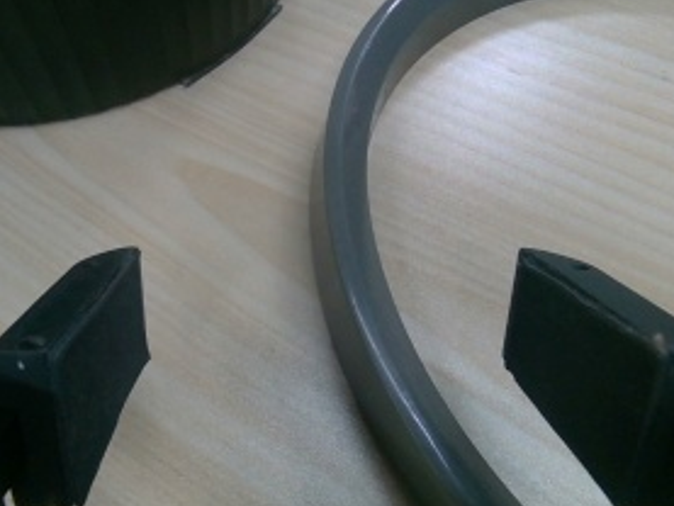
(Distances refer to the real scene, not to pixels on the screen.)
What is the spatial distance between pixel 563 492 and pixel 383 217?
7.8 cm

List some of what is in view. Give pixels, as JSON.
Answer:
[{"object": "grey ring", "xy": [334, 207]}]

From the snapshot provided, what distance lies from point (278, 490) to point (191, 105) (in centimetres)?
11.7

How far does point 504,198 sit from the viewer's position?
15.9 cm

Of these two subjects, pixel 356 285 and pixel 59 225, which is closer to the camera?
pixel 356 285

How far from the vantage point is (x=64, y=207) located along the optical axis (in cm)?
14.3

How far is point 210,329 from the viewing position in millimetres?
130

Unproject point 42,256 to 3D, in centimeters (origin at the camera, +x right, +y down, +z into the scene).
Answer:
(-8.0, 0.1, 13.5)

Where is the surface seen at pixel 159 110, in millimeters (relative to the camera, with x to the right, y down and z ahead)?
(-57, -46, 164)

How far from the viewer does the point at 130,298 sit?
0.279 ft

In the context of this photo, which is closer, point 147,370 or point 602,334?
point 602,334

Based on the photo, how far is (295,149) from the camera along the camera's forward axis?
0.528 ft

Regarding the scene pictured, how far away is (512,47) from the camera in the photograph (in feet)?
0.63

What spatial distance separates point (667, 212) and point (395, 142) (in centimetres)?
7.9

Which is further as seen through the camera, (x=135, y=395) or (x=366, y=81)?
(x=366, y=81)

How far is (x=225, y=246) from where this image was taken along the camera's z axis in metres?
0.14

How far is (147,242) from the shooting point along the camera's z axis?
140 millimetres

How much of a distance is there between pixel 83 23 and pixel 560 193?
0.466ft
